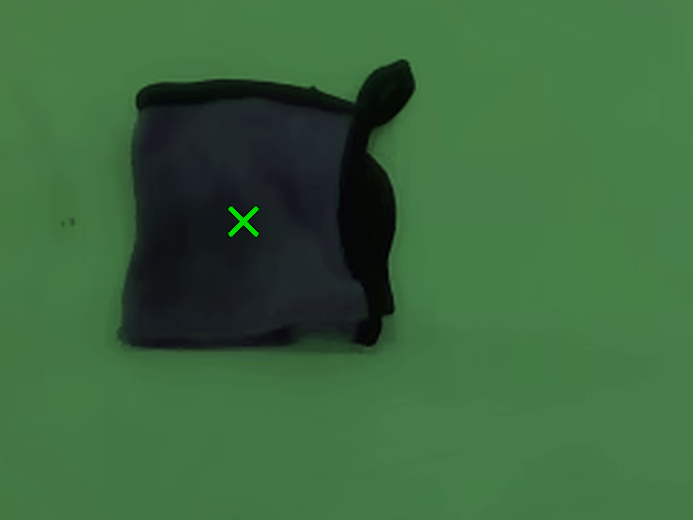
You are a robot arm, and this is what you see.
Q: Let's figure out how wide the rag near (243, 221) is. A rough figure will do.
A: 10 cm.
